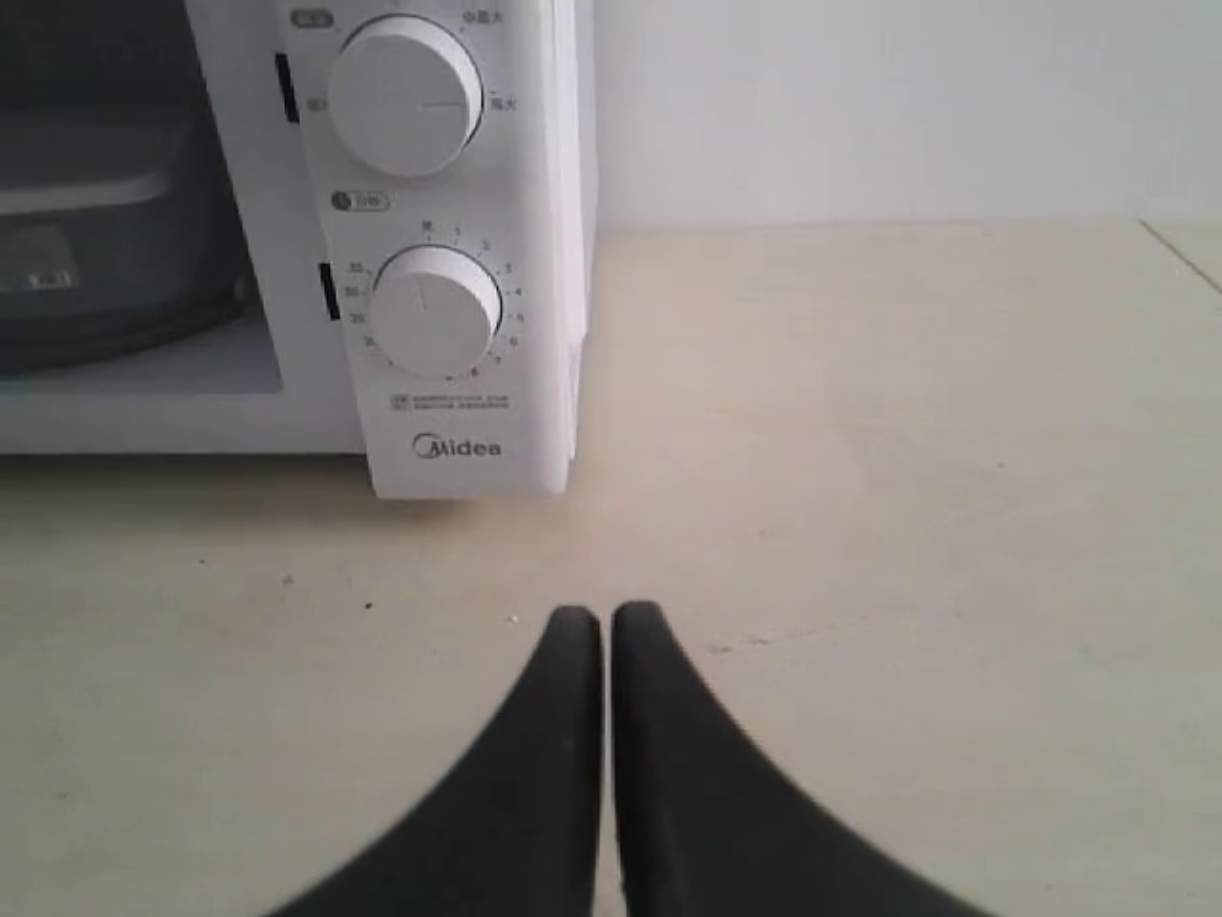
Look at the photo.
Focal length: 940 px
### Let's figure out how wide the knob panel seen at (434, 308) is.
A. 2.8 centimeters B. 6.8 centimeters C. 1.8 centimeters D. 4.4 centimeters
D.

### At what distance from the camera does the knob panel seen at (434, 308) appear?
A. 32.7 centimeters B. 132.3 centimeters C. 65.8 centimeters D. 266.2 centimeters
A.

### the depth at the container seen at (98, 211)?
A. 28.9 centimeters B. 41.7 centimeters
B.

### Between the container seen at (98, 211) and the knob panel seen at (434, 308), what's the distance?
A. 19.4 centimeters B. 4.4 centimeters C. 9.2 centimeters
A.

